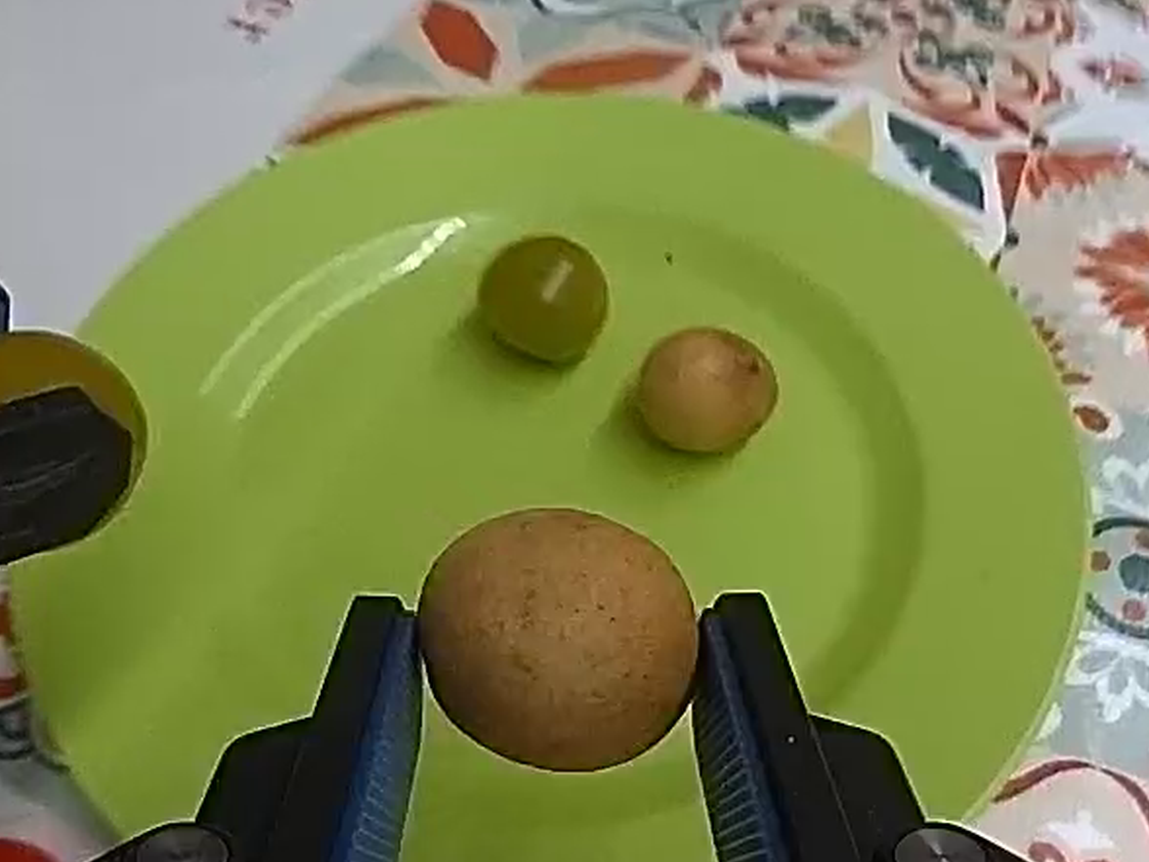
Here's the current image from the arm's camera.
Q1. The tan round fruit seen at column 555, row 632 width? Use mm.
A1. 26 mm

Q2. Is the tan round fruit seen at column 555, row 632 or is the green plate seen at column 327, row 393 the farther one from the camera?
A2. the green plate

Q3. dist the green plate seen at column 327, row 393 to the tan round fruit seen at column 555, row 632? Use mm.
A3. 166 mm

